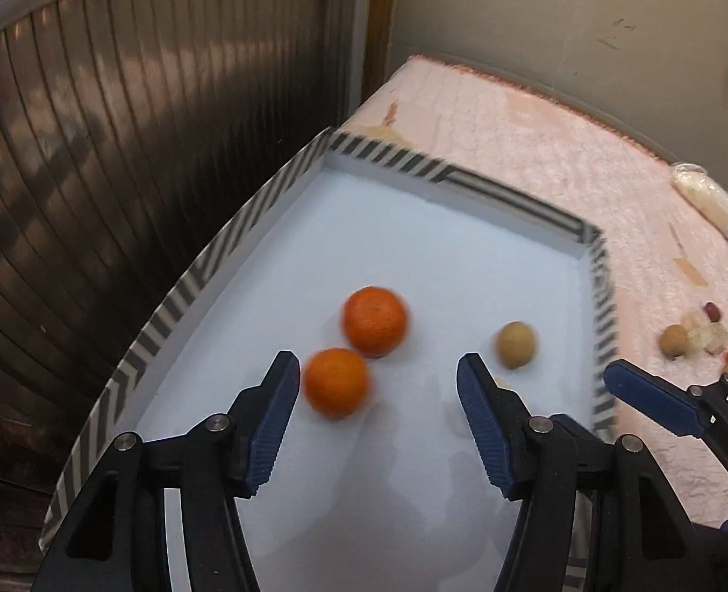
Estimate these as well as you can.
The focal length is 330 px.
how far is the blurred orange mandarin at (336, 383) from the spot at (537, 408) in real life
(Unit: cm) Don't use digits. eleven centimetres
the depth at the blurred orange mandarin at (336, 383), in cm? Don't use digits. thirteen centimetres
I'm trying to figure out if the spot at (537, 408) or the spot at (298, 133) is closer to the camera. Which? the spot at (537, 408)
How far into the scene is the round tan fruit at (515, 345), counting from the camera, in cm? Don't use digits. sixteen centimetres
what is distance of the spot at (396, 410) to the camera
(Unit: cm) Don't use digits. sixteen centimetres
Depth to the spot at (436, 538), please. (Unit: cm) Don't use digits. twelve centimetres
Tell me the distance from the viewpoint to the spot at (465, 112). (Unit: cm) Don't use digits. thirty-five centimetres
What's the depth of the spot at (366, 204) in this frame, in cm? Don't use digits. twenty-three centimetres
